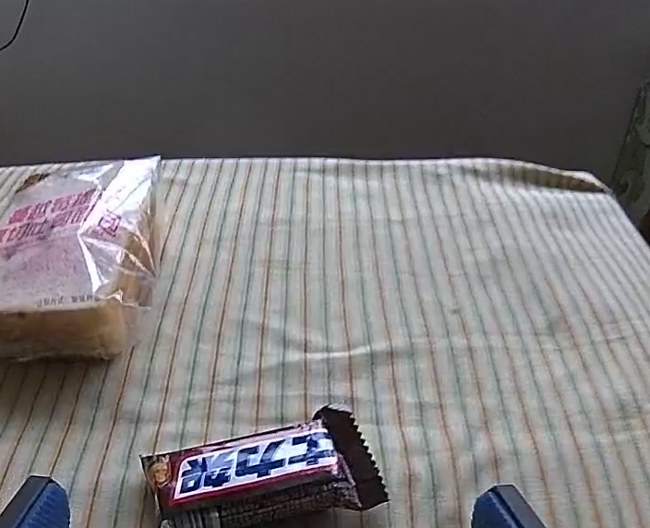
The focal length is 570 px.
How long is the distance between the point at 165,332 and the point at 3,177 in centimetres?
21.3

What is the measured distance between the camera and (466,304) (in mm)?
274

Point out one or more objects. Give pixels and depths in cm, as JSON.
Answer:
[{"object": "separate chocolate bar", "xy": [262, 474], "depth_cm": 16.6}, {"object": "striped cloth", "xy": [446, 326], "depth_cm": 26.0}]

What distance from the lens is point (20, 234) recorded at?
237mm

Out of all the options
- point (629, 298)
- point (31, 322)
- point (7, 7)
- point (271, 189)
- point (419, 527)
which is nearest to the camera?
point (419, 527)

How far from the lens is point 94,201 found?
247 mm

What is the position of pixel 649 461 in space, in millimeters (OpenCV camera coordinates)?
(138, 76, 199)

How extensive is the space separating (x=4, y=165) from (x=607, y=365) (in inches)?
32.46

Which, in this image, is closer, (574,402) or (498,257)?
(574,402)

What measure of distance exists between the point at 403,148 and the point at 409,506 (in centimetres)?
66.4

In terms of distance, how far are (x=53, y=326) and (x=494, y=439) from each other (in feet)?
0.60

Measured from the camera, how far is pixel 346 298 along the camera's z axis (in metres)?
0.27

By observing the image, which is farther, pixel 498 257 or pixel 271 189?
pixel 271 189

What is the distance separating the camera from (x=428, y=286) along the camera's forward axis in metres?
0.28

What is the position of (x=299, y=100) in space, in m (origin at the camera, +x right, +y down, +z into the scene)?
(-0.031, -0.220, 0.743)

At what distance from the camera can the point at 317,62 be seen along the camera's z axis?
2.347 ft

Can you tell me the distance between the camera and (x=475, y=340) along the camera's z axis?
254 mm

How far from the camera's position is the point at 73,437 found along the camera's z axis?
7.59 inches
